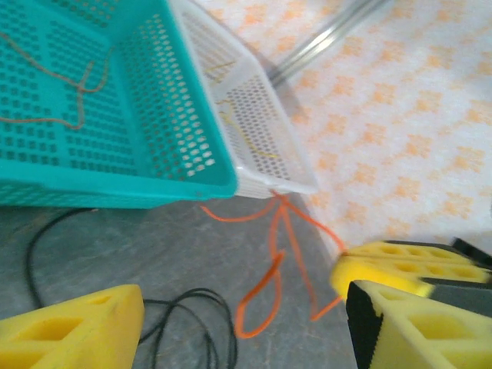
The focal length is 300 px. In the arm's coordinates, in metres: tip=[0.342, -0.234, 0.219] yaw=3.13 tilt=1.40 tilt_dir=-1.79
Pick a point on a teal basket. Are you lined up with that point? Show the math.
Teal basket: pixel (149, 149)
Going straight down, the gripper lands: below the picture
Gap right in the picture ≈ 0.017 m
Gap up in the picture ≈ 0.268 m
Picture right, in the arm's axes = (cos(yaw), sin(yaw)) = (cos(3.13), sin(3.13)) = (-1.000, 0.012)
Picture up, in the arm's axes = (-sin(yaw), cos(yaw)) = (-0.012, -1.000)
Move = gap right * picture right + gap up * picture up = 0.017 * (-1.000, 0.012) + 0.268 * (-0.012, -1.000) = (-0.020, -0.268) m
New position = tip + move = (0.342, -0.234) + (-0.020, -0.268) = (0.322, -0.502) m
Length of the move = sqrt((-0.020)^2 + (-0.268)^2) = 0.269 m
Lined up (within 0.02 m)? 0.269 >= 0.02, so no
